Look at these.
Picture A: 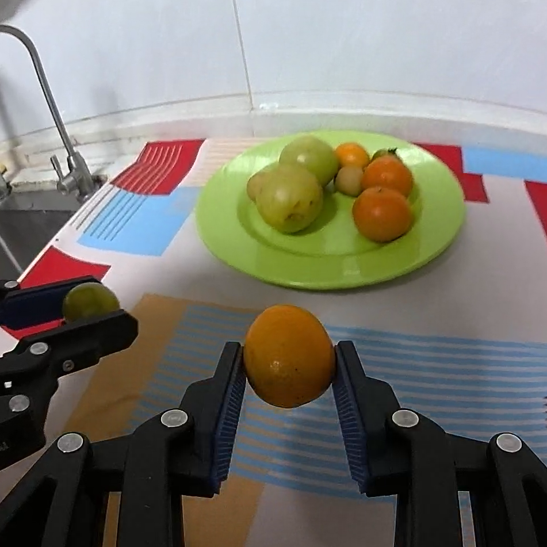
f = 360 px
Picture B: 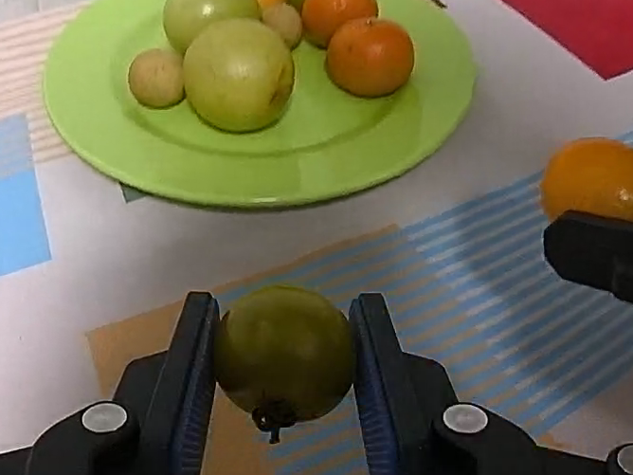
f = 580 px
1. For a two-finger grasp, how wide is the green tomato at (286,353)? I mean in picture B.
2.7 cm
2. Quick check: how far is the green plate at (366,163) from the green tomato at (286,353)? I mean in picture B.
14.5 cm
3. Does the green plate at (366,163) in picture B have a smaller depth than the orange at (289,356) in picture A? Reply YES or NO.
NO
